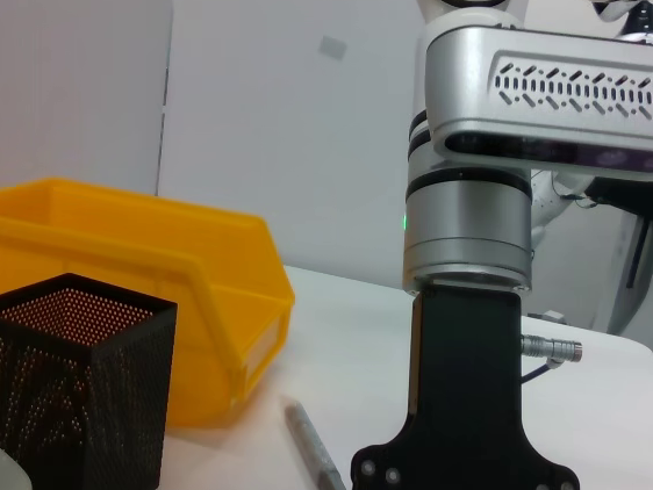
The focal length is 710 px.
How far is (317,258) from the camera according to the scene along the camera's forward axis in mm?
862

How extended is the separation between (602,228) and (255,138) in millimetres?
1811

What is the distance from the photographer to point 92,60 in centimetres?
69.0

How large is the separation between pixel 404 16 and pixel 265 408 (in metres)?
0.480

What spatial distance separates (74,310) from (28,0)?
329 millimetres

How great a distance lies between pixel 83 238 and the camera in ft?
1.394

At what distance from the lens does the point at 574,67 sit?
240mm

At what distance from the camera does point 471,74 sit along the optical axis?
9.45 inches

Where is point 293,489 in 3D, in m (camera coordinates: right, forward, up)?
(-0.019, 0.413, -0.142)

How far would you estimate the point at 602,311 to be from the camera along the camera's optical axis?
79.81 inches

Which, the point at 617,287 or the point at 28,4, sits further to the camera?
the point at 617,287

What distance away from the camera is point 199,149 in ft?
2.812

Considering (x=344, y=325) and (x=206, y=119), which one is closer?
(x=344, y=325)

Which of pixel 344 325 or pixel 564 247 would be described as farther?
pixel 564 247

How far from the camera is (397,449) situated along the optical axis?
0.859 ft

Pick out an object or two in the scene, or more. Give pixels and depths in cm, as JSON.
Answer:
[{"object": "pen holder", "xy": [64, 395], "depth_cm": 31.4}, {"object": "trash can", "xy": [117, 271], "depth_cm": 43.0}]

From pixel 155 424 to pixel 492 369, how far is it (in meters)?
0.192

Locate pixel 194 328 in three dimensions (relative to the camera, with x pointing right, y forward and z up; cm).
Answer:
(-8.0, 43.0, -5.1)
